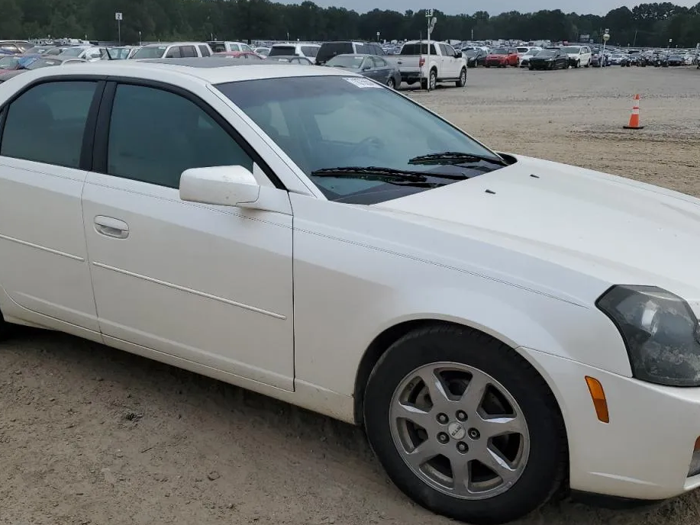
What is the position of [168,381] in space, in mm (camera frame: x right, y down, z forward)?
(-978, 639, 4180)

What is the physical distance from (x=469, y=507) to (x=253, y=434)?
3.83 ft

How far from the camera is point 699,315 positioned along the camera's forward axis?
2585 millimetres

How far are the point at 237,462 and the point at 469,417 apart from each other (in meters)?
1.14

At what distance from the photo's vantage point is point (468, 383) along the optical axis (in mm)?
2777

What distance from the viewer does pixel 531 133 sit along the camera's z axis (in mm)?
14806

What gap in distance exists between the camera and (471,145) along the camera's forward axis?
14.0 feet

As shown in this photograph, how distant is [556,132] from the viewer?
1486 cm

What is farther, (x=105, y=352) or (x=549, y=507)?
(x=105, y=352)

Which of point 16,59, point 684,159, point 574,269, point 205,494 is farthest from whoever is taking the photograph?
point 16,59

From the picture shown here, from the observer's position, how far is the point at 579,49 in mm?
55809

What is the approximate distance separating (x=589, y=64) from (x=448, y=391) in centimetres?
5945

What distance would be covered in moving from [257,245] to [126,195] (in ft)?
2.62

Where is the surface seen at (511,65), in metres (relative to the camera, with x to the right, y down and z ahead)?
(11.63, -14.23, 57.82)

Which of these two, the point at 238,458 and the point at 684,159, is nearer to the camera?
the point at 238,458

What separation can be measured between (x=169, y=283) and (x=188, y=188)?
0.53 m

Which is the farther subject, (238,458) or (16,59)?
(16,59)

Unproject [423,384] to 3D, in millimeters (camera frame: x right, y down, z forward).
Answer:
(274, 455, 2919)

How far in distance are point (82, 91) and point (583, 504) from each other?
3.01m

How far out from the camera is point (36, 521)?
2.92 meters

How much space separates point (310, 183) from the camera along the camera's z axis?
320cm

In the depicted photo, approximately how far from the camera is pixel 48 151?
397cm

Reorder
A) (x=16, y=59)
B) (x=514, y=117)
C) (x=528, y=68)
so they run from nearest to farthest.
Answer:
(x=514, y=117) → (x=16, y=59) → (x=528, y=68)
